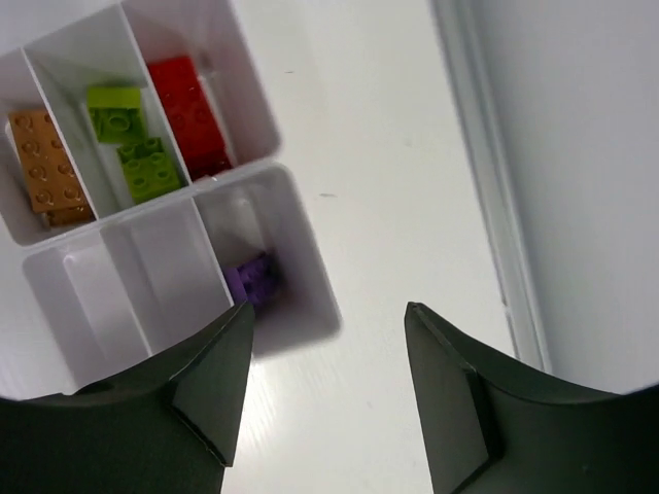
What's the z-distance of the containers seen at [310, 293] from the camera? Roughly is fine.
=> 25 cm.
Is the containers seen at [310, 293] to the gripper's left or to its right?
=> Left.
